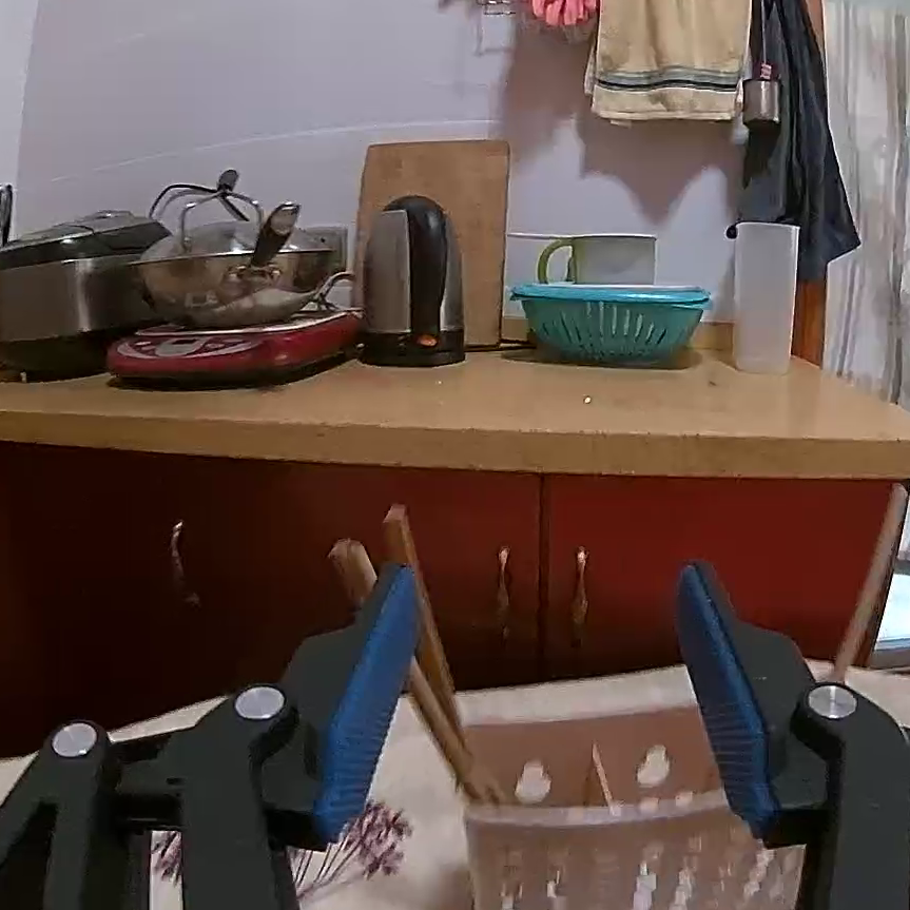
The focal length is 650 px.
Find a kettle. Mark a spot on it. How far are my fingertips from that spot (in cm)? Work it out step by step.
Where the fingertips would meet: pixel (547, 587), depth ~ 13.1 cm
Kettle: pixel (411, 262), depth ~ 81.9 cm
Ahead = object depth - fingertip depth = 81.9 - 13.1 = 68.8 cm
Right of the fingertips ~ -17.8 cm
Down from the fingertips ~ -23.8 cm
Total distance = sqrt(ahead**2 + right**2 + down**2) = sqrt(68.8**2 + (-17.8)**2 + (-23.8)**2) = 74.9 cm
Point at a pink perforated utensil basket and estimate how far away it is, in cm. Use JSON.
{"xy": [622, 857], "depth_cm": 21.3}
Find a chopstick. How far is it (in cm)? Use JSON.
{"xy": [487, 786], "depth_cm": 22.0}
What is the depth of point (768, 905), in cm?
24.7
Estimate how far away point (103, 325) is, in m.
0.80
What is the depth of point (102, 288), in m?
0.79
